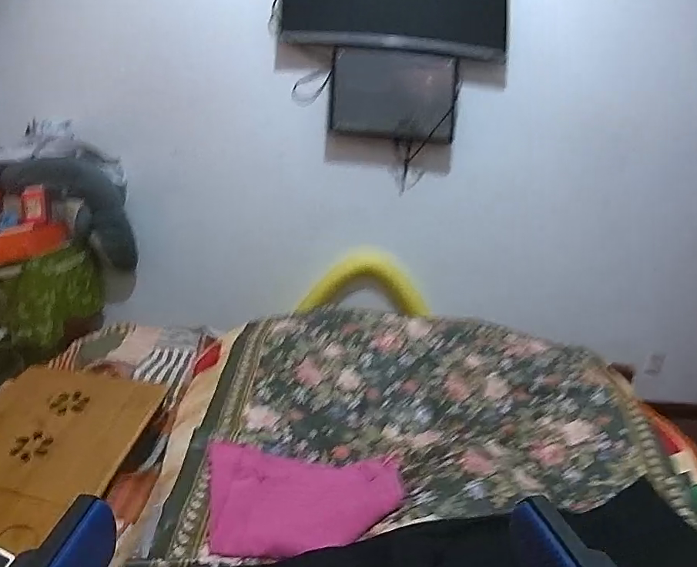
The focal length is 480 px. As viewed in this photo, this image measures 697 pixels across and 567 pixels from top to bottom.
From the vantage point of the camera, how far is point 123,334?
1.064 meters

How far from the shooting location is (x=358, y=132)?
4.803 feet

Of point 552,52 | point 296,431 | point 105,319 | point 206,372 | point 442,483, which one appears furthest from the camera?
point 105,319

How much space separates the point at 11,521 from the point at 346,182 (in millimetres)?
1370

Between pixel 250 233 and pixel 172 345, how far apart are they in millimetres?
683

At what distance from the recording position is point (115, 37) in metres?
1.435

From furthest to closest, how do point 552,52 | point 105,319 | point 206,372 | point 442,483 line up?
point 105,319 → point 552,52 → point 206,372 → point 442,483

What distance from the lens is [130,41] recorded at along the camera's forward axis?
144.0 cm

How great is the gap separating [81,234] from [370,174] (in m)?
1.008

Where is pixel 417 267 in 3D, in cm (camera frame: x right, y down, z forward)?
(24.1, -5.8, 164.4)

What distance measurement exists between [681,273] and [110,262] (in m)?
2.235

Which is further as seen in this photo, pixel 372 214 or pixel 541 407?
pixel 372 214

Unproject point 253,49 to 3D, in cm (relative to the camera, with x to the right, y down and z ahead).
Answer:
(-30.1, -81.1, 145.6)

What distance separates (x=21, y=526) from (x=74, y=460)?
15.0 cm

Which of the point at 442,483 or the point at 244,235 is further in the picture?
the point at 244,235

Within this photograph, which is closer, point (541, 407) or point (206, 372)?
point (541, 407)

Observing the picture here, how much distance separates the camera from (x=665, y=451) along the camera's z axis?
58.5cm

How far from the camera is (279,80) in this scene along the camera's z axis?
1.486 m

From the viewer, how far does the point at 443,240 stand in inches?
63.56

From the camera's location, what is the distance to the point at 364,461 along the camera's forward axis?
2.110 ft

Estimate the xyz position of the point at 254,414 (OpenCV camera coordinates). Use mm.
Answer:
(-141, 196, 682)

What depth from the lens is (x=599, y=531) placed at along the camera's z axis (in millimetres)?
438

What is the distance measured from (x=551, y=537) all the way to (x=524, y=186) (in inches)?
63.64
